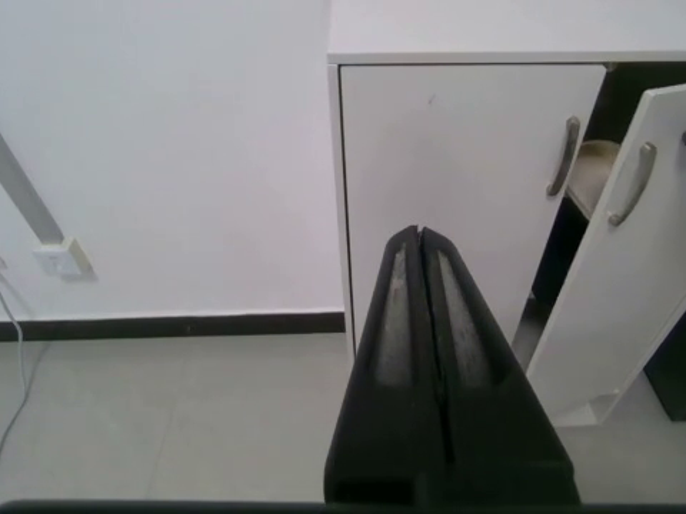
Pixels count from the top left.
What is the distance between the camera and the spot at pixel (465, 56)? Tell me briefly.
420 millimeters or so.
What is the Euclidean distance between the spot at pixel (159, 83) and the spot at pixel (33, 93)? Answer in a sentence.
That's roughly 202 millimeters.
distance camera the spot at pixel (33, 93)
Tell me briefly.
Roughly 783 millimeters.
